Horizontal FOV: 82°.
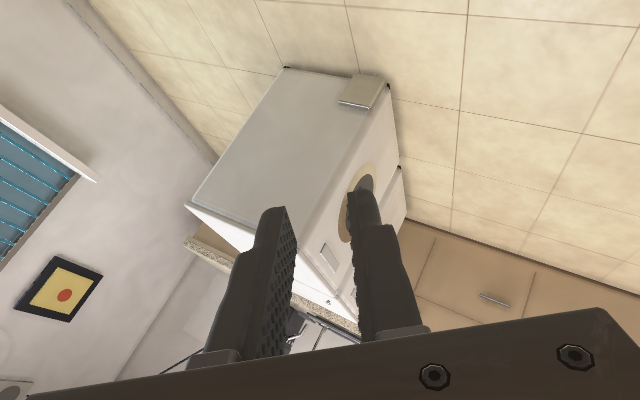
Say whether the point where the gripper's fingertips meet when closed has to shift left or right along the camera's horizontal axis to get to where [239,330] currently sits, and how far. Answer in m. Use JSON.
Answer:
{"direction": "left", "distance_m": 0.021}

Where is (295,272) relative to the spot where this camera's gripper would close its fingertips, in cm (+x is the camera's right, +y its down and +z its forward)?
(-11.4, 32.9, 155.0)

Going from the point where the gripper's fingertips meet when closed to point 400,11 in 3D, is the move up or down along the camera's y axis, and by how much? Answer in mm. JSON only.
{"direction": "up", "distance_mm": 672}

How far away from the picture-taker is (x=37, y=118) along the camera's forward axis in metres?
2.24

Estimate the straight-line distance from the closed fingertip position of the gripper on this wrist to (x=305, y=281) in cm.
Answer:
169.7

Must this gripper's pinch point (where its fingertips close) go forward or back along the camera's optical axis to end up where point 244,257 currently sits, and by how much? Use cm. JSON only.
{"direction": "back", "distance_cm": 3.1}

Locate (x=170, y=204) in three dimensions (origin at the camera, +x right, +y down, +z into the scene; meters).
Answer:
(-1.353, 0.041, 3.324)

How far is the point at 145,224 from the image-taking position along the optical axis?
3.15 metres

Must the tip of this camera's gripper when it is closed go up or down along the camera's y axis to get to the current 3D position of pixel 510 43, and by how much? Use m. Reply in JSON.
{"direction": "up", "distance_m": 0.520}

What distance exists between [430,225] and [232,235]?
1.58 m

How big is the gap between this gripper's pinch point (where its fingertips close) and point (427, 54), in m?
1.42

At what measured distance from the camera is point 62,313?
270.9cm

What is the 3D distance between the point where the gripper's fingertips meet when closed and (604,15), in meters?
1.26

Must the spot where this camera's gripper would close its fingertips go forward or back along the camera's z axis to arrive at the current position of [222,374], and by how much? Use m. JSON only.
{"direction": "back", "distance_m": 0.087}

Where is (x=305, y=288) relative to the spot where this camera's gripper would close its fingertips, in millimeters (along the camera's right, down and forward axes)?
(-81, 486, 1893)

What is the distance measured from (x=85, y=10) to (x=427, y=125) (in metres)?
2.18

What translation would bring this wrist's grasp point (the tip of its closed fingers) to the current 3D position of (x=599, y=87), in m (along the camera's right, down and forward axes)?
(0.903, -0.371, 1.032)

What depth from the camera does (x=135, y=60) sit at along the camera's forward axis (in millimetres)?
2628

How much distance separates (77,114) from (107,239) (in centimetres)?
99.2

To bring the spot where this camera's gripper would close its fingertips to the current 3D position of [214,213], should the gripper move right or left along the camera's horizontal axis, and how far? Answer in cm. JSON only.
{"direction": "left", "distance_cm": 43.6}
